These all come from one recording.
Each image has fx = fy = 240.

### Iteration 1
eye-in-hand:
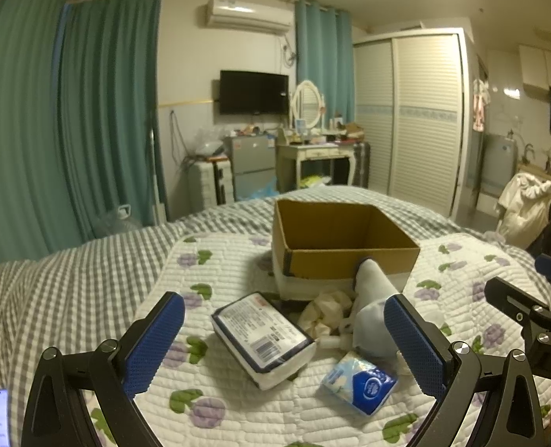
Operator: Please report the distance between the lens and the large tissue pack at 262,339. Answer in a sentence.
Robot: The distance from the camera to the large tissue pack at 262,339 comes out to 25 cm.

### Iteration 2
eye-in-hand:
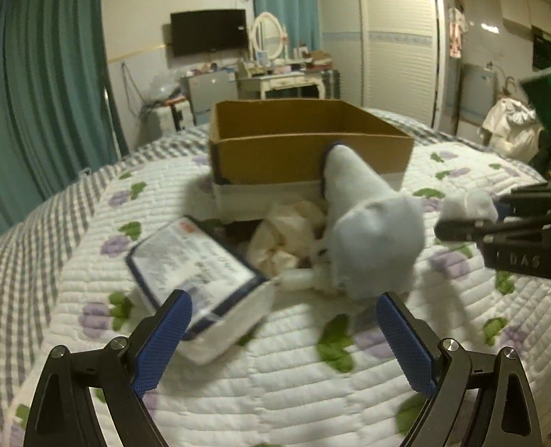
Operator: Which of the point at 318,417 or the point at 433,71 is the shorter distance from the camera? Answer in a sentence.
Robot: Out of the point at 318,417 and the point at 433,71, closest to the camera is the point at 318,417.

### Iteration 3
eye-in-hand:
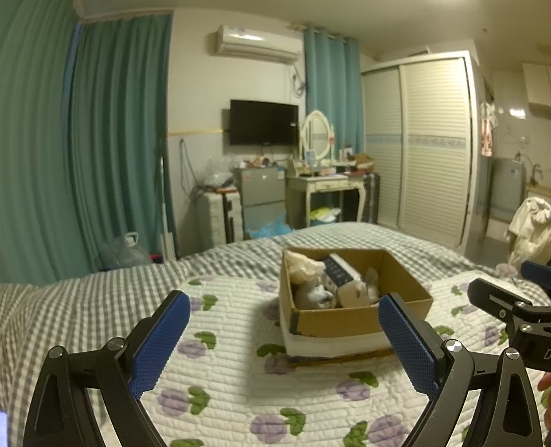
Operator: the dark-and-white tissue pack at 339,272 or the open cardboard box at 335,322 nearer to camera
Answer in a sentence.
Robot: Comparing the dark-and-white tissue pack at 339,272 with the open cardboard box at 335,322, the nearer to the camera is the open cardboard box.
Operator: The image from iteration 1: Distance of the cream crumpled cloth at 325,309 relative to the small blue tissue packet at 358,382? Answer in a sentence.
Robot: Taking depth into account, the small blue tissue packet at 358,382 and the cream crumpled cloth at 325,309 are 11 cm apart.
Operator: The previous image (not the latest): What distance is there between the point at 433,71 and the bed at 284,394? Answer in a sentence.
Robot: The estimated distance from the bed at 284,394 to the point at 433,71 is 240 cm.
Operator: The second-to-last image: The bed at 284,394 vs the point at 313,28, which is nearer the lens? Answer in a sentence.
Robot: Between the bed at 284,394 and the point at 313,28, the one that comes first in depth is the bed at 284,394.
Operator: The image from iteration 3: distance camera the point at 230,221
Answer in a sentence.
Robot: Relative to the camera, the point at 230,221 sits at a depth of 186 cm.
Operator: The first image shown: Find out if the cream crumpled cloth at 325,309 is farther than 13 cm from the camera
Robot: yes
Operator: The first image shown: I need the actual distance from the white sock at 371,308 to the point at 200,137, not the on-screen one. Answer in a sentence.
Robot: Measured point to point, the white sock at 371,308 and the point at 200,137 are 197 cm apart.
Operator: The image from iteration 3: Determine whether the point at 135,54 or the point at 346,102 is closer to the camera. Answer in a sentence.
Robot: Between the point at 135,54 and the point at 346,102, the one that comes first in depth is the point at 135,54.
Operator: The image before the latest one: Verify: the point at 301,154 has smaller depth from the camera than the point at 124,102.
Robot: yes
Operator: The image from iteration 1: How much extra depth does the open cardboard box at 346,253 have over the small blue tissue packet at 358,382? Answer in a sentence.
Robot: The distance from the camera to the open cardboard box at 346,253 minus the distance to the small blue tissue packet at 358,382 comes out to 10 cm.
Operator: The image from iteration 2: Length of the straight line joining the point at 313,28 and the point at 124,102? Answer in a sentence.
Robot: The estimated distance from the point at 124,102 to the point at 313,28 is 214 cm.
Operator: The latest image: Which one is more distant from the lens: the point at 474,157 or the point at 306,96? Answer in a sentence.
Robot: Ranking the point at 474,157 and the point at 306,96 by depth, the farther comes out as the point at 306,96.
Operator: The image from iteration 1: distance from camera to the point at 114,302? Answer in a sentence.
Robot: The z-distance from the camera to the point at 114,302 is 33 cm.
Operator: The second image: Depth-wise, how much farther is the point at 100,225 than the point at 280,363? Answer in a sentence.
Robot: The depth gap between the point at 280,363 and the farther point at 100,225 is 13 cm.
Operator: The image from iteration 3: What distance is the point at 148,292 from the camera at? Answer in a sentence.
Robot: The picture puts the point at 148,292 at a depth of 43 cm.
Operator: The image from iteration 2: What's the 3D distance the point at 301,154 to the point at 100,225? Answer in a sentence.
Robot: Between the point at 301,154 and the point at 100,225, the distance is 30 cm.
